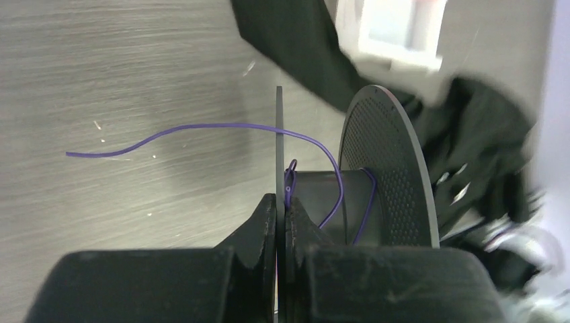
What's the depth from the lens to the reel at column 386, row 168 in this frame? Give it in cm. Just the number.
16.4
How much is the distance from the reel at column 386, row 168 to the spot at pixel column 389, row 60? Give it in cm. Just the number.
34.8
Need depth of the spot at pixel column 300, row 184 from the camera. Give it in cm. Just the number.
18.5
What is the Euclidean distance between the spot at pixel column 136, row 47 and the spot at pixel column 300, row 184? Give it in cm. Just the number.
25.9
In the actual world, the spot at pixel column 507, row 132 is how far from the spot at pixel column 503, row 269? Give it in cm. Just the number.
24.9
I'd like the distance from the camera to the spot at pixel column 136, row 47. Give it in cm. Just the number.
31.6
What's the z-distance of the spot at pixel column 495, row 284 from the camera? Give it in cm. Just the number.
50.5
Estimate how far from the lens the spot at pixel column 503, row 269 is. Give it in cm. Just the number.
51.0
